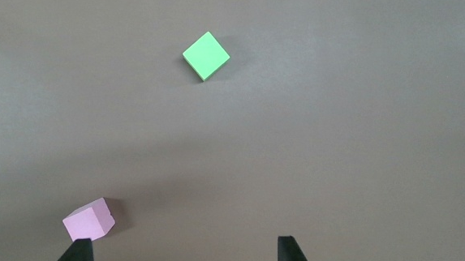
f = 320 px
To place the green block at <206, 56> at the small matte purple foam cube at <90, 220>, which direction across the image would it travel, left or right? left
Does the green block at <206, 56> come in wider than 3.8 cm? yes
In image coordinates, must the small matte purple foam cube at <90, 220> move up or down to reach the green block at <206, 56>? up
